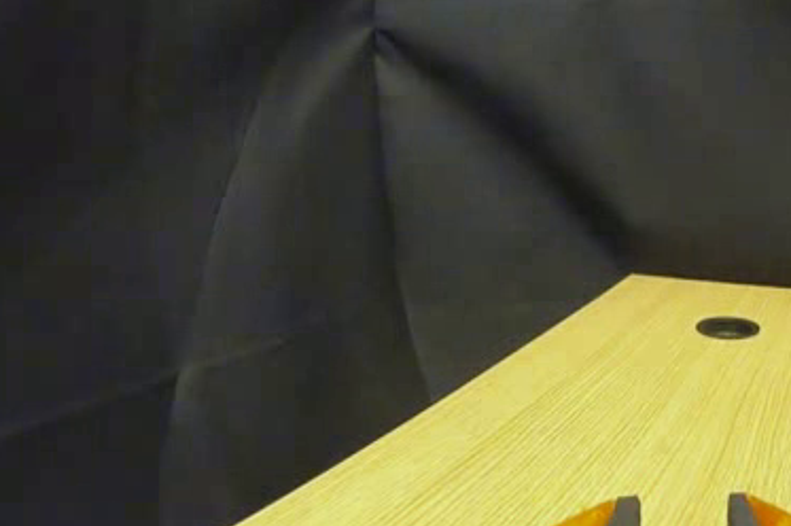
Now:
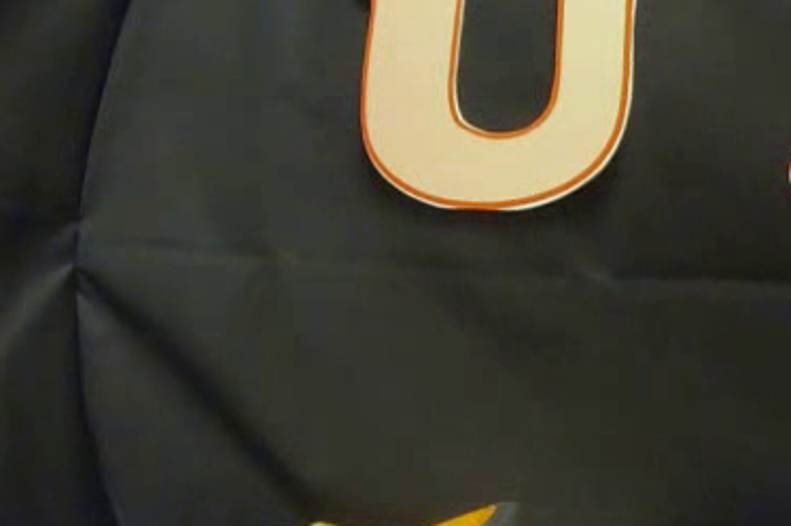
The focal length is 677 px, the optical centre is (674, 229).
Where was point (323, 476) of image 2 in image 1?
[649, 214]
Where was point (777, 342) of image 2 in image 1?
out of view
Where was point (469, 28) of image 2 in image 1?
out of view
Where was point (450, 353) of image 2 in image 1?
out of view
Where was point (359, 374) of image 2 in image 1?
[711, 107]
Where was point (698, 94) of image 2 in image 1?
out of view
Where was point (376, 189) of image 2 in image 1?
out of view
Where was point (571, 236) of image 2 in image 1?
out of view
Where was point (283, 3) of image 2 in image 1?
out of view
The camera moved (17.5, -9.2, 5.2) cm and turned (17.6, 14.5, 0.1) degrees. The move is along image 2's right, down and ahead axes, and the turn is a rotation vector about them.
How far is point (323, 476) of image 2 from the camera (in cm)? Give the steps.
Match in image 1: (649, 214)
Lens distortion: too large to triangulate
Depth by eye ≈ 58.3 cm
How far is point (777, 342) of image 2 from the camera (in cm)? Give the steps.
Match in image 1: out of view, so can't triangulate
Depth by eye ≈ 57.1 cm
